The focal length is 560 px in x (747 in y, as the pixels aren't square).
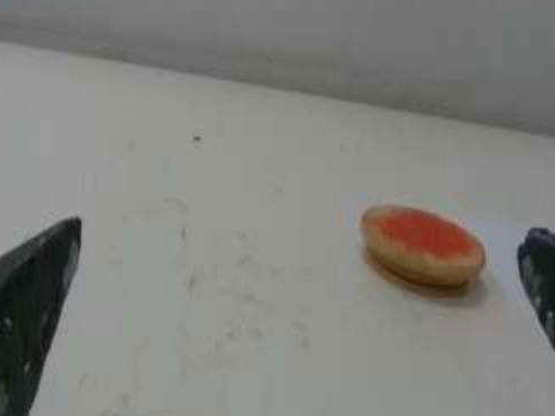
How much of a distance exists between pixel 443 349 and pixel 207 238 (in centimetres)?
12.1

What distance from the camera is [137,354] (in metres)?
0.199

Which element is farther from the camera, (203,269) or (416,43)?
(416,43)

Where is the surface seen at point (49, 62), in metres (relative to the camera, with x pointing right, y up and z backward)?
(-0.217, 0.103, -0.519)

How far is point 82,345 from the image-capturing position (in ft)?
0.648

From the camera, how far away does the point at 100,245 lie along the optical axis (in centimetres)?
25.8

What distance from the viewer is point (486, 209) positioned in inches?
15.42

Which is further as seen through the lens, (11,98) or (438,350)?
(11,98)

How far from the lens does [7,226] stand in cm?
25.8

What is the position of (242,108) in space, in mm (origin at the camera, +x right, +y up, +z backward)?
(-32, 67, -501)

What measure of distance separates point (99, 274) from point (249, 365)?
0.078m

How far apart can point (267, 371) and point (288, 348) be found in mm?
16

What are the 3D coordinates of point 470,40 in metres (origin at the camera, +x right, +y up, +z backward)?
(0.210, 0.137, -0.613)

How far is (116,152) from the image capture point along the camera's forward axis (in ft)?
1.182

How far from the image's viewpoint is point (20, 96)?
42.0 centimetres

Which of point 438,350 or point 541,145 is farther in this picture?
point 541,145

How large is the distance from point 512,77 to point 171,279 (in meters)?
0.507

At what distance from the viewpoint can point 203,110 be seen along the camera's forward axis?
0.473 metres

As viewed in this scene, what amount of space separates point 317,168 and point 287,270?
0.142 meters

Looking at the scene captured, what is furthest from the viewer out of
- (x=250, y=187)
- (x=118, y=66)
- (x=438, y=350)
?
(x=118, y=66)

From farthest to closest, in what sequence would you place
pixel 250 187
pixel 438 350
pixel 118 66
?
pixel 118 66, pixel 250 187, pixel 438 350

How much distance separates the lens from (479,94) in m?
0.627

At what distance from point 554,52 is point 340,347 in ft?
1.698
